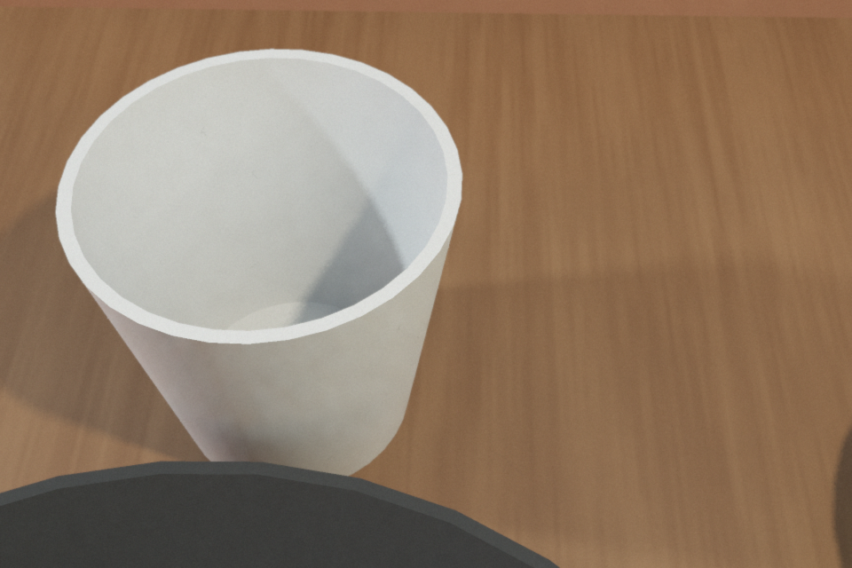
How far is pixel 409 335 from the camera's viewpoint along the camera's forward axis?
24.2 centimetres

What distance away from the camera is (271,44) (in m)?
0.388

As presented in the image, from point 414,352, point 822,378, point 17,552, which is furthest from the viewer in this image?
point 822,378

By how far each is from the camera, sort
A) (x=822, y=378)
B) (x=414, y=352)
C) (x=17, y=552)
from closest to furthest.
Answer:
1. (x=17, y=552)
2. (x=414, y=352)
3. (x=822, y=378)

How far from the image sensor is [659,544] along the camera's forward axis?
271mm

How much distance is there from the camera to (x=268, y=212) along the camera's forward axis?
29.1cm

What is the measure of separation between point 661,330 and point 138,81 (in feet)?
0.626

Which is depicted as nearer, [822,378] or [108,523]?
[108,523]

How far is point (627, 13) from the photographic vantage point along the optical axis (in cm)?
39.6

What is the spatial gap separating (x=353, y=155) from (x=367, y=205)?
0.046 feet

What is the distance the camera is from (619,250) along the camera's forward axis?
0.329m

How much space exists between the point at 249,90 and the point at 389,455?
9.7 cm

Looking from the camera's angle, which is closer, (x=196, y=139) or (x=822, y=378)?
(x=196, y=139)

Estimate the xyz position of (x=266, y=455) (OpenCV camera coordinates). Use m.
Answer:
(-0.037, 0.040, 0.261)

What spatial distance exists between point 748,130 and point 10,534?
248 mm

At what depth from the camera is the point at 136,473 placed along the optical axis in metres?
0.233

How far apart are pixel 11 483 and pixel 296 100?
0.390 ft

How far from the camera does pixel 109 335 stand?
31.1 centimetres

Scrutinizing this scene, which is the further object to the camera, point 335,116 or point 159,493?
point 335,116

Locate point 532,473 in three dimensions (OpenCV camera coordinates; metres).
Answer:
(0.027, 0.047, 0.283)

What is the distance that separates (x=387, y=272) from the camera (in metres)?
0.289

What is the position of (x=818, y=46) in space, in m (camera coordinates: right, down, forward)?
(0.133, -0.081, 0.385)

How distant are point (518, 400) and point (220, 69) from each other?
0.113 meters
